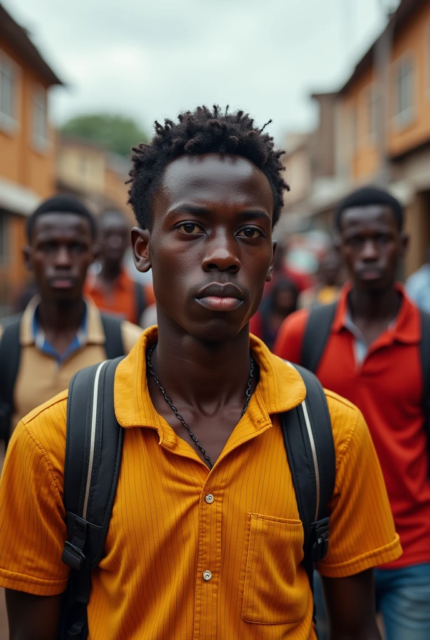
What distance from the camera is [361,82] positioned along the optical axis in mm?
21000

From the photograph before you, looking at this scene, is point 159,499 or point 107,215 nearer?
point 159,499

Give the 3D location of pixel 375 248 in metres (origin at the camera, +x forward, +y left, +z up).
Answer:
(3.47, -0.84, 0.37)

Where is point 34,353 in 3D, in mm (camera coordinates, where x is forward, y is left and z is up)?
(3363, 913, -169)

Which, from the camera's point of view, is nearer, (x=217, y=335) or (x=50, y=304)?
(x=217, y=335)

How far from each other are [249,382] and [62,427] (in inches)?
23.9

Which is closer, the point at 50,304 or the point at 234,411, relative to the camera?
the point at 234,411

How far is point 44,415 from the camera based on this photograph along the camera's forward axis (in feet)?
6.23

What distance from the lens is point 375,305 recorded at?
11.4 feet

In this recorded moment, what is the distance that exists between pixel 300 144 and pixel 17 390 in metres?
41.7

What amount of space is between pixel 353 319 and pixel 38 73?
19.0 m

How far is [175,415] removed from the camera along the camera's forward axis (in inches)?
79.5

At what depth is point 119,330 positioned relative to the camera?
3498 mm

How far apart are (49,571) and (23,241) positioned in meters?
18.4

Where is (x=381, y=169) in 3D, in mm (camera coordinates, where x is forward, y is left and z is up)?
(15648, -3909, 3527)

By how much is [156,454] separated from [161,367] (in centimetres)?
32

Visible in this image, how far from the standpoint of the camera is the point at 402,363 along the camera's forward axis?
3160 millimetres

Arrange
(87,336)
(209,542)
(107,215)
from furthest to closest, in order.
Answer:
1. (107,215)
2. (87,336)
3. (209,542)

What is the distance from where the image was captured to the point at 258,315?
6.63m

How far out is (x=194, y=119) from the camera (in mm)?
2000

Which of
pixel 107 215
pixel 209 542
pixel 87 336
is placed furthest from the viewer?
pixel 107 215

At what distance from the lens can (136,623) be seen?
5.97 feet

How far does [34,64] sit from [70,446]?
1943 centimetres
